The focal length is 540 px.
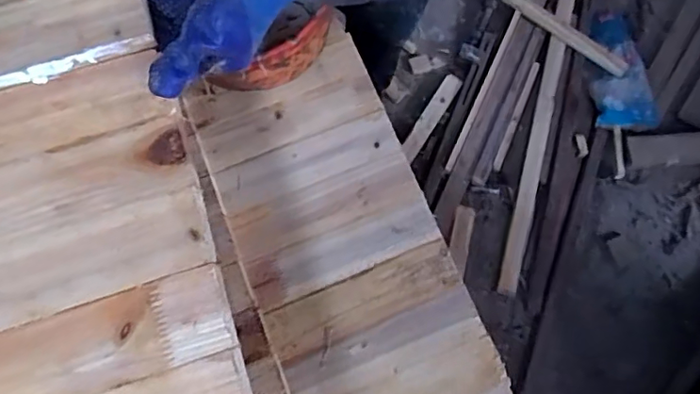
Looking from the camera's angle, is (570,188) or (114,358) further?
(570,188)

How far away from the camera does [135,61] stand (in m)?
0.423

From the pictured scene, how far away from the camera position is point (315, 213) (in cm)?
58.3

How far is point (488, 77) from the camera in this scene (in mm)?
1286

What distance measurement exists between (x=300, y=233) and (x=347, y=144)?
109mm

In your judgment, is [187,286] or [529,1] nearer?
[187,286]

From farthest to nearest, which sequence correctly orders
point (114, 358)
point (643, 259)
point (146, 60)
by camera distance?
point (643, 259) > point (146, 60) > point (114, 358)

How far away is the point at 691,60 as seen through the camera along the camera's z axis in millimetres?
1295

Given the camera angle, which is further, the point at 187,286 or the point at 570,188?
the point at 570,188

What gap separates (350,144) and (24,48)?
1.020 feet

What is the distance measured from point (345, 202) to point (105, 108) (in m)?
0.256

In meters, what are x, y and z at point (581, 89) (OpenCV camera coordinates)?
(0.565, -0.263, 1.286)

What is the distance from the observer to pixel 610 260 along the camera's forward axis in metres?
1.227

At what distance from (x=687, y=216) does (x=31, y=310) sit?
132.7 cm

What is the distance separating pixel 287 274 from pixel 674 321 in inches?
40.54

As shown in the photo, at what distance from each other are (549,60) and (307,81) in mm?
884

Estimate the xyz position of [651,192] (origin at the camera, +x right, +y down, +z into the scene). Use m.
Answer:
(0.728, -0.011, 1.285)

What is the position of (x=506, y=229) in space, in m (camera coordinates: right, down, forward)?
(0.345, 0.070, 1.188)

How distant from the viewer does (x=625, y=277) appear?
1226 millimetres

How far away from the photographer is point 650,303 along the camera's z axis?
122.4 cm

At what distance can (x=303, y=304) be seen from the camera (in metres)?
0.562

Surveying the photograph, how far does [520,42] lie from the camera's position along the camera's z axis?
4.275 feet

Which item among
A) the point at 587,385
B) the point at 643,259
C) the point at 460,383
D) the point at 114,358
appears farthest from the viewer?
the point at 643,259
